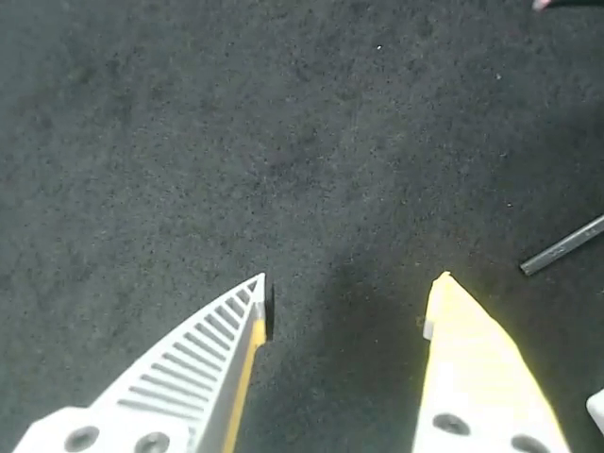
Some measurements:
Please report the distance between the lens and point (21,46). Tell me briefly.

About 0.173 meters.

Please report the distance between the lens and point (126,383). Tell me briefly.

About 0.084 meters.

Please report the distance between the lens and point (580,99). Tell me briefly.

About 0.158 meters.

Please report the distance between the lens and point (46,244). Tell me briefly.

About 0.172 meters.

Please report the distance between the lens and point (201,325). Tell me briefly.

About 0.103 meters.

